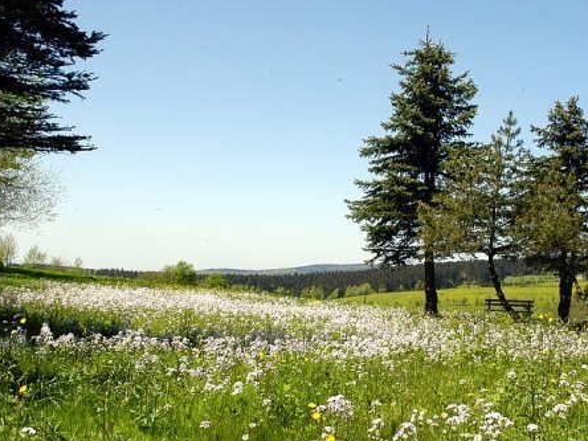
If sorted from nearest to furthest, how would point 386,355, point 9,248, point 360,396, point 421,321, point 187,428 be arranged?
1. point 187,428
2. point 360,396
3. point 386,355
4. point 421,321
5. point 9,248

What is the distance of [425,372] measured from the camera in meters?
8.58

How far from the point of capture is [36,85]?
34.1 feet

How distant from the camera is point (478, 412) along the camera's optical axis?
5.75 meters

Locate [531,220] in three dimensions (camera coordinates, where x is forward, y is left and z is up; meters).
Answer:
(23.59, -11.01, -0.01)

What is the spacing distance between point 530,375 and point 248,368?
4.12 metres

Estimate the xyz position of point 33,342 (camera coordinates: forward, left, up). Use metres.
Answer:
(9.42, 4.73, -2.22)

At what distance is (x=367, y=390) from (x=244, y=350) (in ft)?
9.02

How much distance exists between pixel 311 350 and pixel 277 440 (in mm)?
4208

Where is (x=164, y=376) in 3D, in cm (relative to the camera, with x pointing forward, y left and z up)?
(734, 184, -224)

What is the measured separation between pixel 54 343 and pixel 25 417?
10.2 feet

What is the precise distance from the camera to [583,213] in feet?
89.5

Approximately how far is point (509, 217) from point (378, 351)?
59.2 feet

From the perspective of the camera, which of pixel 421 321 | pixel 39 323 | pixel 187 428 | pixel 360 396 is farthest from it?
pixel 421 321

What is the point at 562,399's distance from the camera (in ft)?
20.9

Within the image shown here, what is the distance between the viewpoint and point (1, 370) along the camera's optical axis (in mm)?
6667

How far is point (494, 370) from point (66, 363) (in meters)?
7.04

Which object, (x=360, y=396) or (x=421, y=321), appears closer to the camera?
(x=360, y=396)

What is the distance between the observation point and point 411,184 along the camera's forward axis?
92.4 feet

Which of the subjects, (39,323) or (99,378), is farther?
(39,323)

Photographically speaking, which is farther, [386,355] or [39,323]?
[39,323]

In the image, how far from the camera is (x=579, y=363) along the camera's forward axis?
32.6 ft

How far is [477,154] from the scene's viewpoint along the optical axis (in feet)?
80.5
